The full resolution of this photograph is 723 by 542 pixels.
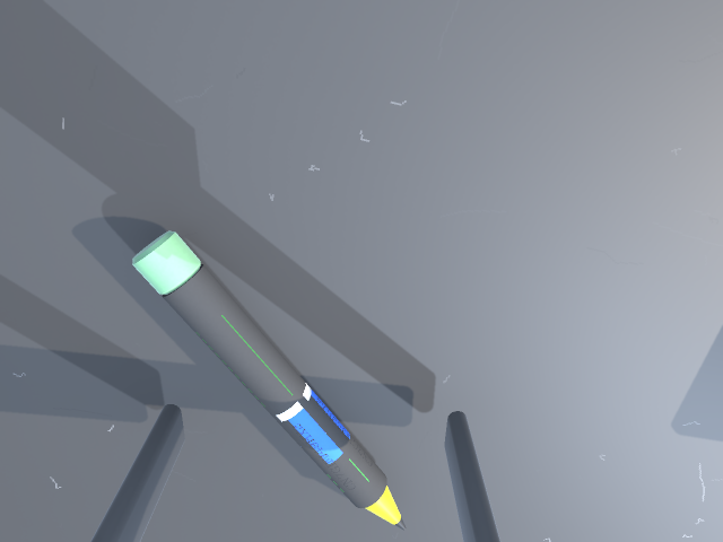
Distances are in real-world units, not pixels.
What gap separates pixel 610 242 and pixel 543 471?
73 millimetres

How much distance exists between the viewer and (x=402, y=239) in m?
0.129

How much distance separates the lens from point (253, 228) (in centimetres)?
12.7

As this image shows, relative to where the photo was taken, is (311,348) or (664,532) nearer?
(311,348)

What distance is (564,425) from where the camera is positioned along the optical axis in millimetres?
151

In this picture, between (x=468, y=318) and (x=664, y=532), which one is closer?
(x=468, y=318)

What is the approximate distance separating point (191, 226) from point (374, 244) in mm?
44

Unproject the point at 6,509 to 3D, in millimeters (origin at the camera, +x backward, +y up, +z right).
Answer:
(-162, -74, -110)

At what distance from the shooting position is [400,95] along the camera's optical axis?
0.379 feet

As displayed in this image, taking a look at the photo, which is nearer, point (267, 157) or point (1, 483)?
point (267, 157)

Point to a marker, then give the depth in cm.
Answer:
[264,372], 13.0 cm

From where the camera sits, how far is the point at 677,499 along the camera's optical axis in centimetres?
16.3

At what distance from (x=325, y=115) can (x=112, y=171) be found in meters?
0.051

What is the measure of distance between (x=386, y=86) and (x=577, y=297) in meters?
0.072

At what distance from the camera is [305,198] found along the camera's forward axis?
12.4 cm

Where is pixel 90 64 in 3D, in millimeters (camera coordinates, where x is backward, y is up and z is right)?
(-112, 44, -58)

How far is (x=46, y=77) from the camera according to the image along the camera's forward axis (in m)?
0.113

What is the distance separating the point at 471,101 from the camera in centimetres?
11.6
